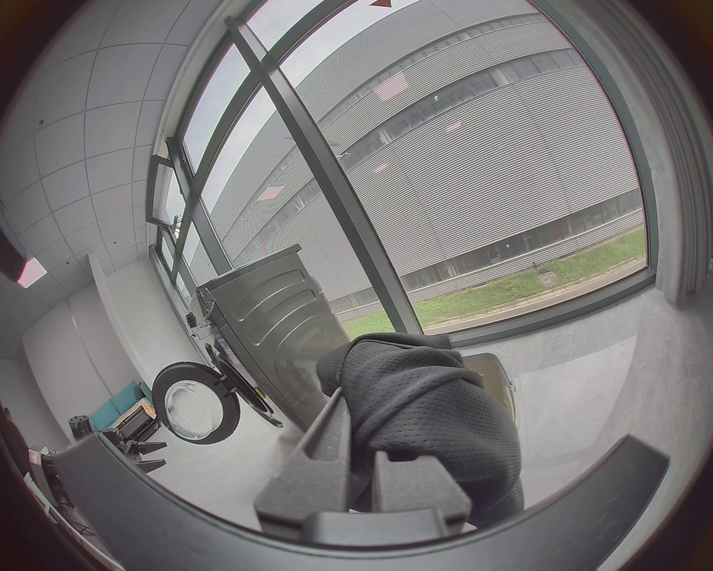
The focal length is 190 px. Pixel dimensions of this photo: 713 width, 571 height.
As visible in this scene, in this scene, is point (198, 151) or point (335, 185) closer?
point (335, 185)

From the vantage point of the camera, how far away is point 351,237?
875 millimetres

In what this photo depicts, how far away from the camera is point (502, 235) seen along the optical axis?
72.1cm

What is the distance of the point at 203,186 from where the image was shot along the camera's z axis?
1.465 metres

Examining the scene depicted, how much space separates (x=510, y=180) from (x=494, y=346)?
30.20 inches

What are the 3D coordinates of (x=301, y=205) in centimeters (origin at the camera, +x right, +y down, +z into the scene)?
(-33.0, -47.0, 107.0)

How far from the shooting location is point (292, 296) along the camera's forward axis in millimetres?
643

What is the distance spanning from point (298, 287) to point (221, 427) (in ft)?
2.727

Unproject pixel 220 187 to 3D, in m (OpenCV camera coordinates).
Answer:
(-1.197, -0.850, 1.357)

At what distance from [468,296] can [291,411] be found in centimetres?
92.7

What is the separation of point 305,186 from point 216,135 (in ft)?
3.492

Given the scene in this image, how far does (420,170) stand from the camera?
0.759 meters

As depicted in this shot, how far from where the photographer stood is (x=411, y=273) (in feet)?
3.269

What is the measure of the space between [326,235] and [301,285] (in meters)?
0.486

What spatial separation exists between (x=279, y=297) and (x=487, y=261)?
89.8cm

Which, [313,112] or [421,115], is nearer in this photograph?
[421,115]

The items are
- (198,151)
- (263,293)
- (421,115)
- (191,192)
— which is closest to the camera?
(263,293)

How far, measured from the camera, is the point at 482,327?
913 millimetres

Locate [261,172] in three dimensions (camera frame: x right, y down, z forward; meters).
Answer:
(-0.642, -0.753, 1.098)

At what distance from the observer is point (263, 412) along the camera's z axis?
68.4 cm

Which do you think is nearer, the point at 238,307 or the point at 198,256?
the point at 238,307

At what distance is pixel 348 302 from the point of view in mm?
1227

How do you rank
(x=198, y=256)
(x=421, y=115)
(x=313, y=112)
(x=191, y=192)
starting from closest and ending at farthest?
1. (x=421, y=115)
2. (x=313, y=112)
3. (x=191, y=192)
4. (x=198, y=256)
